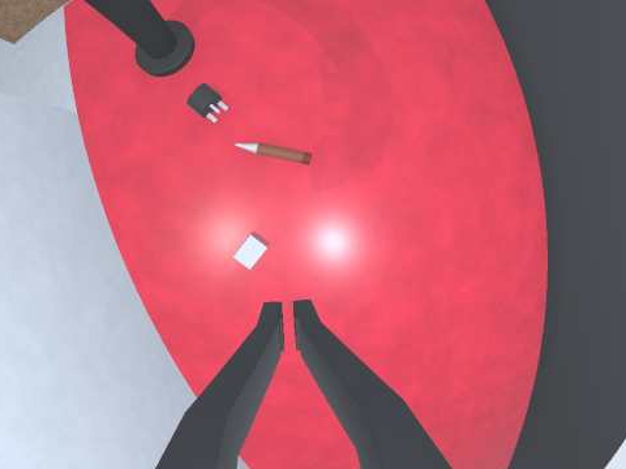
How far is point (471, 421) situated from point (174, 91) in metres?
0.936

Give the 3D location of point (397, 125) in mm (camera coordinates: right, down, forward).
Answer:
(126, -159, 398)

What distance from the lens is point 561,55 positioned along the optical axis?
287 mm

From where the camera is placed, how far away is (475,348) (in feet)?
1.654

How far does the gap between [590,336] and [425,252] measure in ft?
1.434

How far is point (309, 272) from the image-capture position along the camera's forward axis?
423mm

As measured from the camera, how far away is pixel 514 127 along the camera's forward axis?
42.6 centimetres

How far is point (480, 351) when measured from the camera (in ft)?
1.668

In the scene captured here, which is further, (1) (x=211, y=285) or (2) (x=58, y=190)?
(2) (x=58, y=190)

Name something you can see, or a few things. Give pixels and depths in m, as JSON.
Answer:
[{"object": "plug", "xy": [206, 102], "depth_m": 0.323}, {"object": "marker", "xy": [278, 153], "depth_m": 0.369}, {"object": "block", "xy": [251, 250], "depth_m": 0.390}]

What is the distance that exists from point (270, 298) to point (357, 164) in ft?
0.766

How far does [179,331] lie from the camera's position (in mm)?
414

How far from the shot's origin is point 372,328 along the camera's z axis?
17.97 inches

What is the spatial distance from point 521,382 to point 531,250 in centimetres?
37.8

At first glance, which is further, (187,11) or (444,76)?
(444,76)

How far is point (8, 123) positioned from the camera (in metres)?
0.384

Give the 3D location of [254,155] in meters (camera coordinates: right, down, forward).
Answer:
(-0.078, -0.108, 0.381)

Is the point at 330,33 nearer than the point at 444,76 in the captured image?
Yes
